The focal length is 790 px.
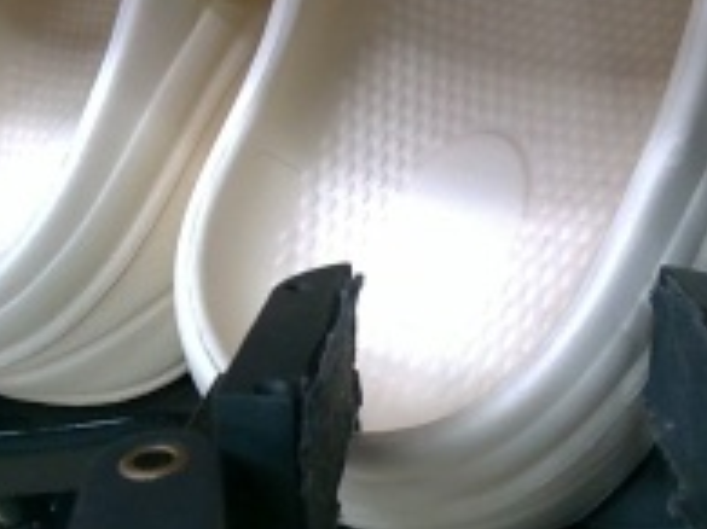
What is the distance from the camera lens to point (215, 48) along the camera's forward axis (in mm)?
166

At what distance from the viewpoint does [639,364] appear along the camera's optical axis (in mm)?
98

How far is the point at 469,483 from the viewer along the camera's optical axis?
119 mm

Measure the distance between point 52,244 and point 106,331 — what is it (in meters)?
0.022

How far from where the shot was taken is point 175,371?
6.94 inches

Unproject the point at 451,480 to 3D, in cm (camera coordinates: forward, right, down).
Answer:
(11.3, 1.4, 3.1)

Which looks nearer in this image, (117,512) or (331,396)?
(117,512)

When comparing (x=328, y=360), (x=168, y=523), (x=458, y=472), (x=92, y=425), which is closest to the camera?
(x=168, y=523)

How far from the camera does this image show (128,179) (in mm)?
159

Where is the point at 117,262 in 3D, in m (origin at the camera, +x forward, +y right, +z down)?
(0.161, -0.046, 0.000)

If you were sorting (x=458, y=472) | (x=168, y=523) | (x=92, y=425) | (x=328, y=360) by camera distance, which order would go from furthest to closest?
(x=92, y=425) > (x=458, y=472) > (x=328, y=360) > (x=168, y=523)

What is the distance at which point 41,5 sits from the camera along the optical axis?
0.661ft

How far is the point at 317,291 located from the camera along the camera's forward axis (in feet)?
0.310

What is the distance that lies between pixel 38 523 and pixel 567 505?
8.62 inches

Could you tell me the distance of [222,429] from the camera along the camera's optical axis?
73mm

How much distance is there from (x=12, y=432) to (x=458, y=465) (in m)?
0.119

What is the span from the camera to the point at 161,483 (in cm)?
6.5

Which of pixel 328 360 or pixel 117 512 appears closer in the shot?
pixel 117 512

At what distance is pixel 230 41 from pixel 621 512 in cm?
12.1

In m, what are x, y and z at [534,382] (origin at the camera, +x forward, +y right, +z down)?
(0.111, 0.026, 0.017)

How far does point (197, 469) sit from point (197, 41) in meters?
0.117

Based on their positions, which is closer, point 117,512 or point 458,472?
point 117,512

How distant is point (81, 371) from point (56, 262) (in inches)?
1.05
